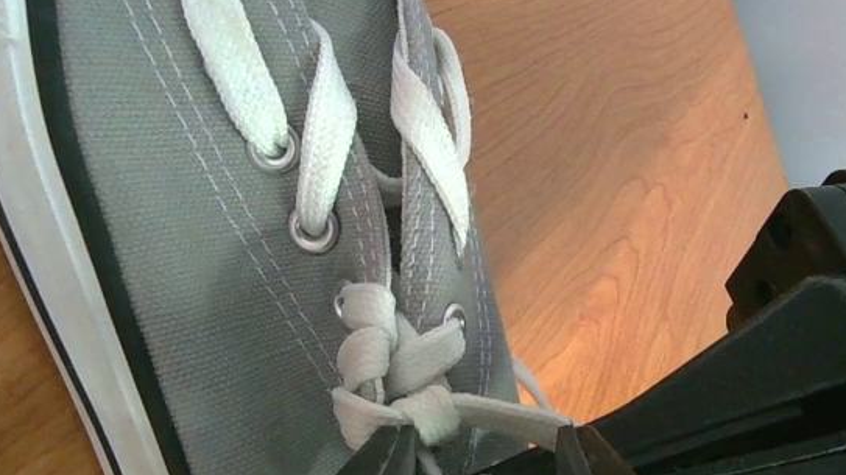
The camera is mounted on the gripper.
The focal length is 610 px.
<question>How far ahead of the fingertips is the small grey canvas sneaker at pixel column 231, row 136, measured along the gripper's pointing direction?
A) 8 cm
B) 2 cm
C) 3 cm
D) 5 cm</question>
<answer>C</answer>
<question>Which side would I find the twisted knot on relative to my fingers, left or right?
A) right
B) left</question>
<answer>B</answer>
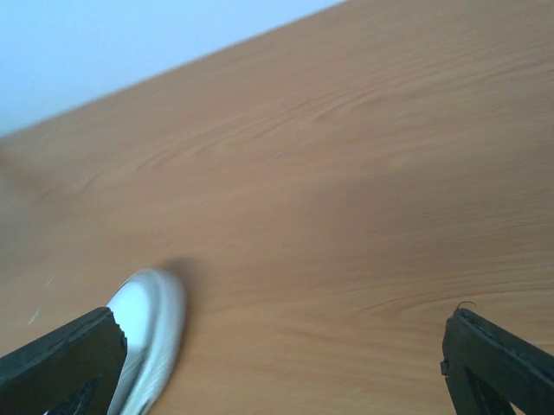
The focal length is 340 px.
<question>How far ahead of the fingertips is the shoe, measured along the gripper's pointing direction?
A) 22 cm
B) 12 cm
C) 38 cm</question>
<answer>B</answer>
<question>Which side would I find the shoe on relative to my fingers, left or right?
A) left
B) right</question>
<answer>A</answer>
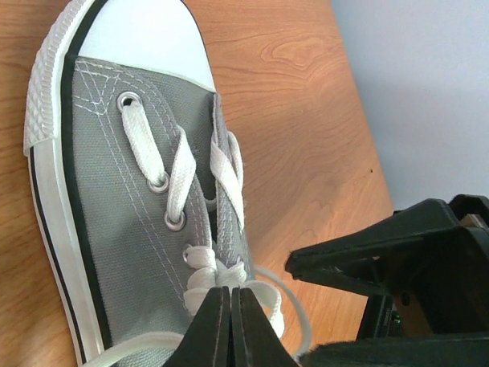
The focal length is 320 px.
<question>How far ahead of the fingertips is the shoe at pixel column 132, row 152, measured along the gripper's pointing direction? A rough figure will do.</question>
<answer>5 cm</answer>
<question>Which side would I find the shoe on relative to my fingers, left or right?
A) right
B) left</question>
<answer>B</answer>
